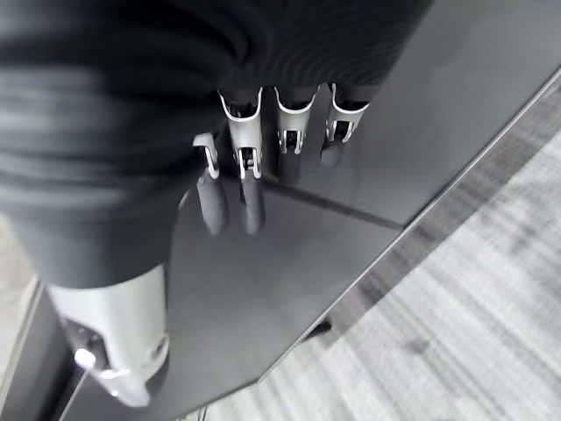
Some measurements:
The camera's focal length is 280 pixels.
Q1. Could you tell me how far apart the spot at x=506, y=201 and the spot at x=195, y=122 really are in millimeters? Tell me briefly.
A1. About 623 millimeters, straight-line.

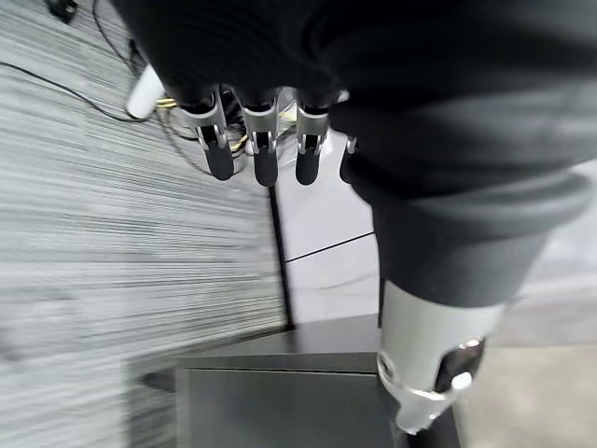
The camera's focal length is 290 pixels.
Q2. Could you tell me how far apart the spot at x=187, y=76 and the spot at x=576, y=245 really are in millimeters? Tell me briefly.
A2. About 651 millimeters, straight-line.

